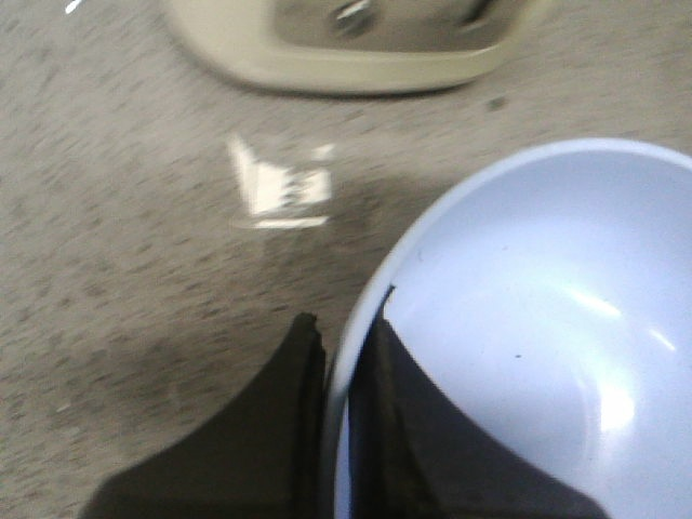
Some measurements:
Give me the range from the camera to the spot at pixel (530, 48). Answer in centimetres. Leave out the unit. 25
Estimate the distance from the camera to the spot at pixel (238, 351). Answer in centimetres. Leave out the unit. 19
What's the z-distance of the spot at pixel (616, 497) from the camera? Answer in centimetres. Leave out the unit. 16
